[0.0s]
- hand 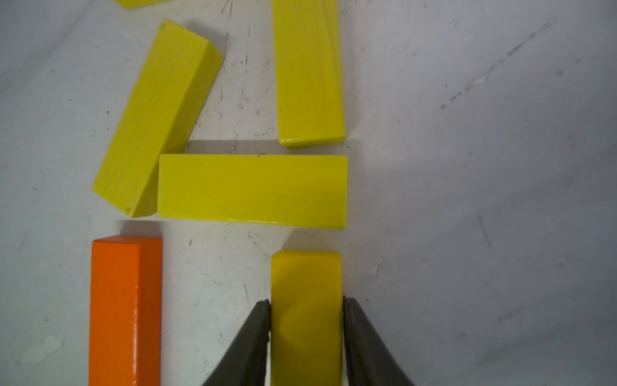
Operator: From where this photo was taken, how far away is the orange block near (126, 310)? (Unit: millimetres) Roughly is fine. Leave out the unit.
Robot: 107
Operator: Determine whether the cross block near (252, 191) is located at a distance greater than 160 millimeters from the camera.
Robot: no
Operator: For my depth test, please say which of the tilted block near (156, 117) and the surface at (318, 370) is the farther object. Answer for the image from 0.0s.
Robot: tilted block near (156, 117)
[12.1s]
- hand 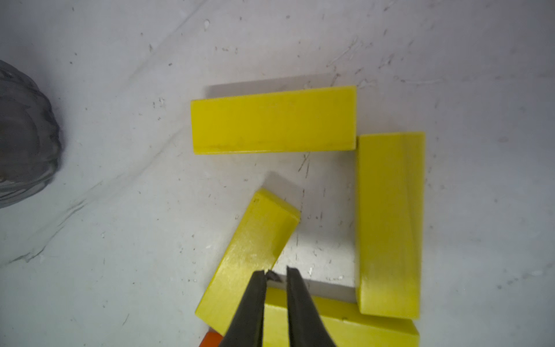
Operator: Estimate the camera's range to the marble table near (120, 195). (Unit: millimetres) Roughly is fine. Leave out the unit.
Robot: 147
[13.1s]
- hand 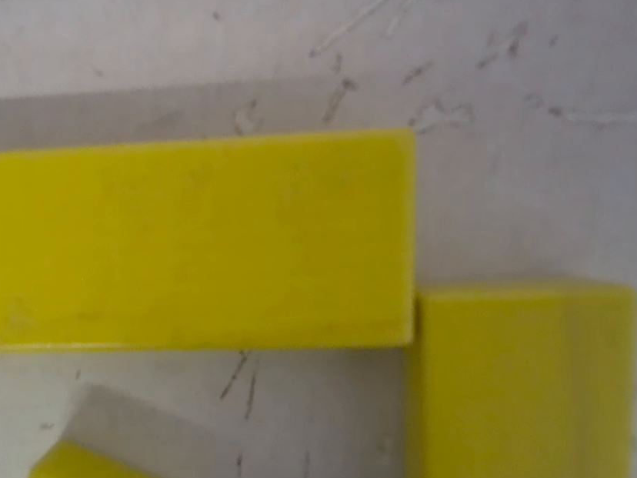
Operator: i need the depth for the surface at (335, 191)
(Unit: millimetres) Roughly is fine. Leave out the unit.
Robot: 77
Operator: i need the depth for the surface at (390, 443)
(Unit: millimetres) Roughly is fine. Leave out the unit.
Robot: 95
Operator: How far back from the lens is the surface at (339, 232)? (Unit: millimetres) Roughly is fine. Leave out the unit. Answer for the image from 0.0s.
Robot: 103
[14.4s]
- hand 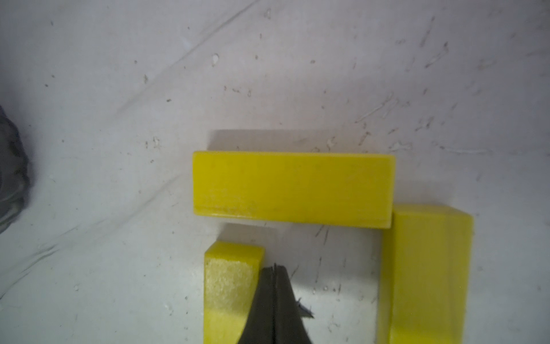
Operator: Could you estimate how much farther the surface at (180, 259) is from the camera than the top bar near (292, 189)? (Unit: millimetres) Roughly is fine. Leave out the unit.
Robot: 30
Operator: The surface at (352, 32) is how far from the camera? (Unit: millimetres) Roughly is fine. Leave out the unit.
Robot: 91
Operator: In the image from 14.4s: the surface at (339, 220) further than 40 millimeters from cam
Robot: yes
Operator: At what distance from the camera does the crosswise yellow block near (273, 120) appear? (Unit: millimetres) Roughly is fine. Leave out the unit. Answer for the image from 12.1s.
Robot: 101
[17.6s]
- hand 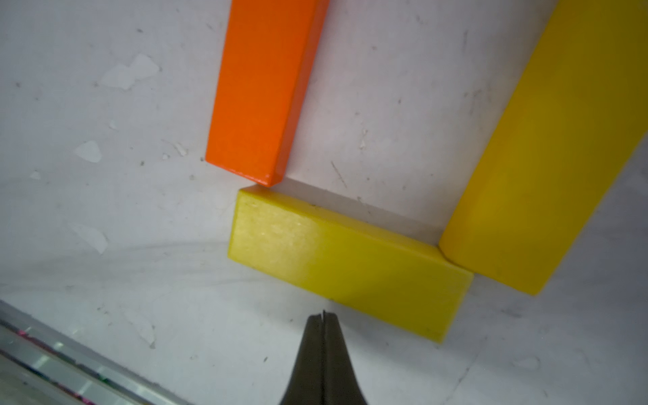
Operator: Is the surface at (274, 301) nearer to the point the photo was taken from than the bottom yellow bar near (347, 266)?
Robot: no
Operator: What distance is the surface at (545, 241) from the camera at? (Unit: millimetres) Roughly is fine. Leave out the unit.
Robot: 71
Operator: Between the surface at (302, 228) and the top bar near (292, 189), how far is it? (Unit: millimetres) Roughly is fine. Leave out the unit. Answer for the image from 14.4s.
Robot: 28
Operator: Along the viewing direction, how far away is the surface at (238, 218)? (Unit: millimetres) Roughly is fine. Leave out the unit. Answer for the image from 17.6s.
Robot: 91
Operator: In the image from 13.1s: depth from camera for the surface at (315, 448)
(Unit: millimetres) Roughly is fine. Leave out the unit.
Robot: 94
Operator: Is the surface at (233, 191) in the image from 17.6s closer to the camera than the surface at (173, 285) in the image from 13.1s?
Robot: no
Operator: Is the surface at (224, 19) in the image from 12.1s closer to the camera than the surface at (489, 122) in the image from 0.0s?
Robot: no
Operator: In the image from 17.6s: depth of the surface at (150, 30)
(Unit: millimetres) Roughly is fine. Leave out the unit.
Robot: 100
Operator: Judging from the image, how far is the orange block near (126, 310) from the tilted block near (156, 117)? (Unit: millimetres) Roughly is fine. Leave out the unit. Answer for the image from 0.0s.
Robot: 90
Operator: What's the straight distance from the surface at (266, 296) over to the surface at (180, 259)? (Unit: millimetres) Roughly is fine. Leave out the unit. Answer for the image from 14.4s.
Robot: 67
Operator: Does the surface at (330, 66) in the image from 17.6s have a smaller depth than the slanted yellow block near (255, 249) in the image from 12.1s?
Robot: yes
